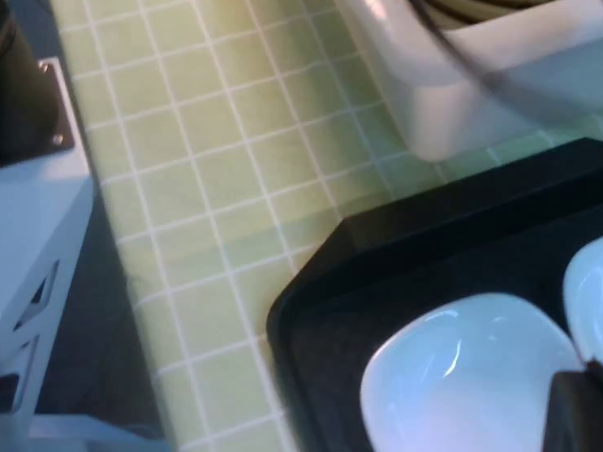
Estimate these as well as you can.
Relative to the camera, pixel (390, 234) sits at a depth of 44.3 centimeters.
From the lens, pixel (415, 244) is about 44.8 centimeters away.
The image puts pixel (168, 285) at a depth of 46.8 centimeters.
